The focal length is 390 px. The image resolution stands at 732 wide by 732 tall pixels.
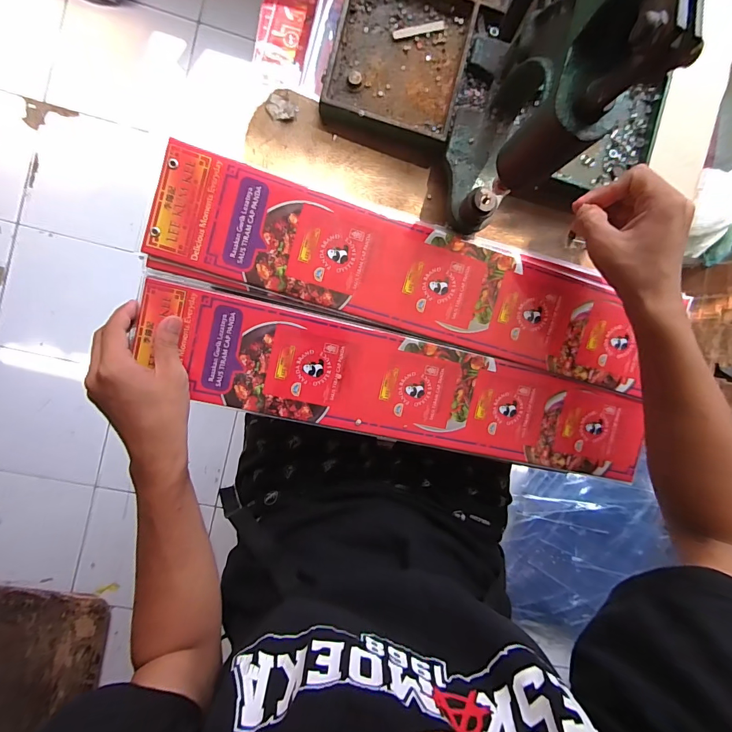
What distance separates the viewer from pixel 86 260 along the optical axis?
1.087 m

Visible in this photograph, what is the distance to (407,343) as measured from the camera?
41.4 centimetres

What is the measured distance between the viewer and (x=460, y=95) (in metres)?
0.407

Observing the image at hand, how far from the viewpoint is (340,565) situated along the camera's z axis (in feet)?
1.397

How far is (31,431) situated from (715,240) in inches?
82.23

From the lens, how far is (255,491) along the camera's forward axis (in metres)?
0.520

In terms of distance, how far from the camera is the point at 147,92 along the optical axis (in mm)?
1085

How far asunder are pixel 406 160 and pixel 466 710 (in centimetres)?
47.8

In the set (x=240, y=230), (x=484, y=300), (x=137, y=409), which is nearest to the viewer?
(x=137, y=409)

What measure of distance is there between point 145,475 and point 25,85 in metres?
1.332

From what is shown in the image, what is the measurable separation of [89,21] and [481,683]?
1.655 m

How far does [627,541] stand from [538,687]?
47.70 inches

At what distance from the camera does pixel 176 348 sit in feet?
1.222

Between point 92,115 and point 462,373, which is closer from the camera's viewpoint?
point 462,373

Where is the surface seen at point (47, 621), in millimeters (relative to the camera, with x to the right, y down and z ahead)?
(-902, 725, 1104)

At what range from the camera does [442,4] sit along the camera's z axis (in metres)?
0.399

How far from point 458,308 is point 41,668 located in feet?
4.984

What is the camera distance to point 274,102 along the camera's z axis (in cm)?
39.4

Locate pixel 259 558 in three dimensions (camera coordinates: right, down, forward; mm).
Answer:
(-125, 228, 460)

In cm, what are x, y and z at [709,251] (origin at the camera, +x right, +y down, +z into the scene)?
(105.3, -35.0, 119.3)

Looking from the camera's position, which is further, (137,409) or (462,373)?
(462,373)

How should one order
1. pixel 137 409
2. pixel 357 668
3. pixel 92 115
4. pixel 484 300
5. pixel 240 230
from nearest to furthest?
1. pixel 357 668
2. pixel 137 409
3. pixel 240 230
4. pixel 484 300
5. pixel 92 115

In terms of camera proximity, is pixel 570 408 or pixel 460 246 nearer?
pixel 460 246
